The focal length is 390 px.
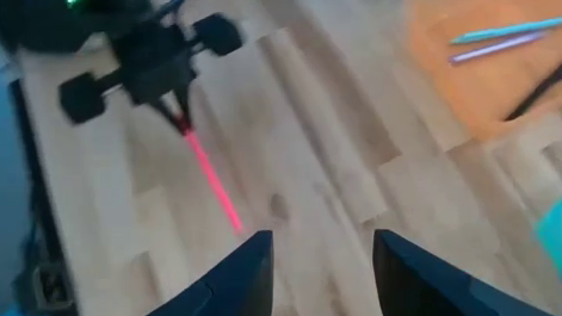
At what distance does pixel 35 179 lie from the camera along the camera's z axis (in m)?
0.499

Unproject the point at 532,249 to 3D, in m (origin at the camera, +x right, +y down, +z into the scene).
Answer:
(0.258, 0.094, 0.381)

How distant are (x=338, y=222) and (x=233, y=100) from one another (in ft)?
0.670

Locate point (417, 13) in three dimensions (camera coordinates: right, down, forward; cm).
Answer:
(16.4, -17.3, 46.9)

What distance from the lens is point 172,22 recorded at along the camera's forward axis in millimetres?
365

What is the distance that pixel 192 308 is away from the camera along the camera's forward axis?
0.206 ft

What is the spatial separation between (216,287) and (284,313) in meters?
0.353

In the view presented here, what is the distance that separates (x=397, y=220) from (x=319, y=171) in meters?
0.103

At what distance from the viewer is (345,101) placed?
47.5 cm

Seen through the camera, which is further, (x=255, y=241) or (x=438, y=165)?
(x=438, y=165)

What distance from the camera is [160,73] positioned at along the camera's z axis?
1.158 feet

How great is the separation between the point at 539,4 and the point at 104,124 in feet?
1.893

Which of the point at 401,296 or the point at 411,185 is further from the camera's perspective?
the point at 411,185

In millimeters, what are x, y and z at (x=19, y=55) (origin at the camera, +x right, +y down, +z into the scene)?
(-382, -149, 581)

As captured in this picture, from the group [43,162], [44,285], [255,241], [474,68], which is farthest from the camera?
[43,162]

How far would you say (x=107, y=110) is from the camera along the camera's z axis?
1.712ft

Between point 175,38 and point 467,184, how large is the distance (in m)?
0.332

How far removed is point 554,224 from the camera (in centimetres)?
34.9

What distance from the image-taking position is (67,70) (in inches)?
21.89

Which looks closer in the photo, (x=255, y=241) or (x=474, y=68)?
(x=255, y=241)

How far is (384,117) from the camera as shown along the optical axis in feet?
1.510

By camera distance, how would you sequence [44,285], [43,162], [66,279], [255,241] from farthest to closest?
[43,162]
[66,279]
[44,285]
[255,241]

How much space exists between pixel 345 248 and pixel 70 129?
1.271ft
